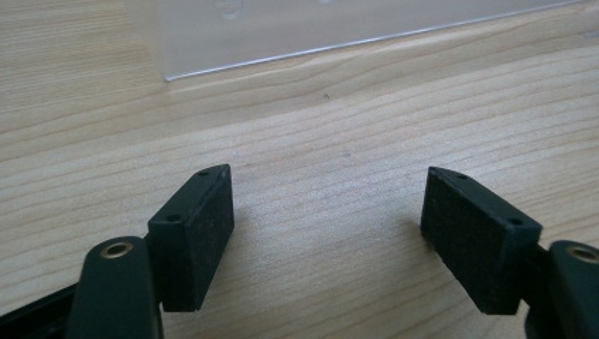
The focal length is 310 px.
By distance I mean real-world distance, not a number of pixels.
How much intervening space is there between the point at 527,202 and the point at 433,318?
0.079 meters

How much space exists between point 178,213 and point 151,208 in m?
0.077

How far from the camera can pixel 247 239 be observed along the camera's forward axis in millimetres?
134

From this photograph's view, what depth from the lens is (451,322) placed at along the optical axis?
125 millimetres

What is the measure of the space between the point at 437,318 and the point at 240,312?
0.081 meters

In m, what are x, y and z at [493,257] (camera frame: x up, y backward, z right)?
(-0.023, -0.078, 0.050)

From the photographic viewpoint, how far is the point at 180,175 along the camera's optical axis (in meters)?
0.148

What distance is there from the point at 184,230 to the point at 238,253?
66 mm

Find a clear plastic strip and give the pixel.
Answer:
[339, 28]

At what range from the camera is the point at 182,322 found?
0.302ft

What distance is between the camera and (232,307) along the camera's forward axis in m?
0.121

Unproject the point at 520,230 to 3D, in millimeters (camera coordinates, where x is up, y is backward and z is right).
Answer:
(-15, -73, 53)

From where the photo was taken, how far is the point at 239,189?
0.148 metres

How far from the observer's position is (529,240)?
0.243ft

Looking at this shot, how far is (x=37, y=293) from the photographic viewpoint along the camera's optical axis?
4.61 inches
